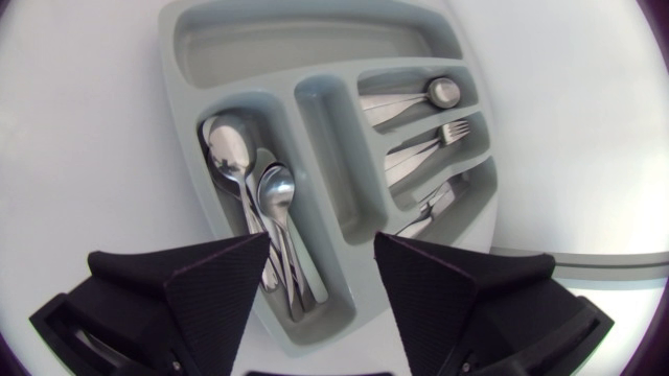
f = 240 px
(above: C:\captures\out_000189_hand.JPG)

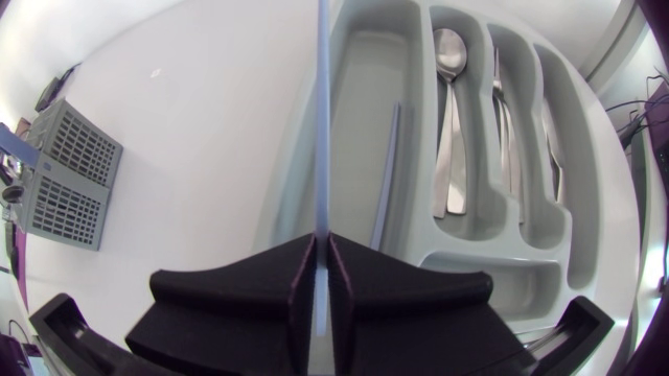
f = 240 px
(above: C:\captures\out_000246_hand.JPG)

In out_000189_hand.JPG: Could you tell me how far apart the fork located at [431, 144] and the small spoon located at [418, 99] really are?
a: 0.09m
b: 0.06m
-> b
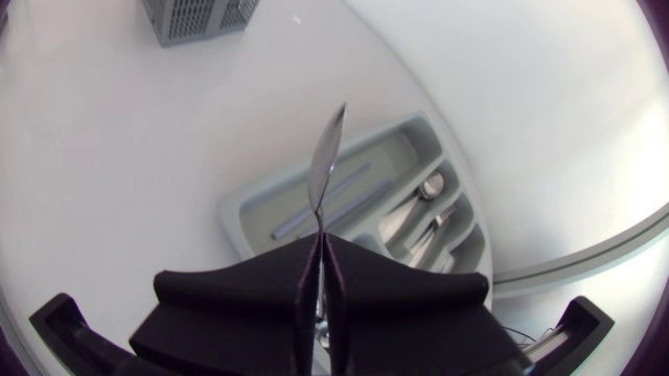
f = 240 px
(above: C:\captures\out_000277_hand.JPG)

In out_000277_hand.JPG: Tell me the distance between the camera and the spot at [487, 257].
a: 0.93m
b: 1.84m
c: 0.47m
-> c
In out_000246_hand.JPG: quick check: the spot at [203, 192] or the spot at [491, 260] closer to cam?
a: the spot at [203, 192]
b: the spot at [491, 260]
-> b
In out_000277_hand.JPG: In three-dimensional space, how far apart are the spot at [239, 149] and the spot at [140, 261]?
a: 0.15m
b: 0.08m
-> a
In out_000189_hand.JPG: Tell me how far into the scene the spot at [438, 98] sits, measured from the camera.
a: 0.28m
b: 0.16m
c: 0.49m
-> a
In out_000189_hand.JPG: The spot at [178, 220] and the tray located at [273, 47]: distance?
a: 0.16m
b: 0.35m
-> a
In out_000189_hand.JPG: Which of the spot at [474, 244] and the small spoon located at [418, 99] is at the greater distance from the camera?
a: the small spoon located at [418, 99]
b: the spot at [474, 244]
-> b
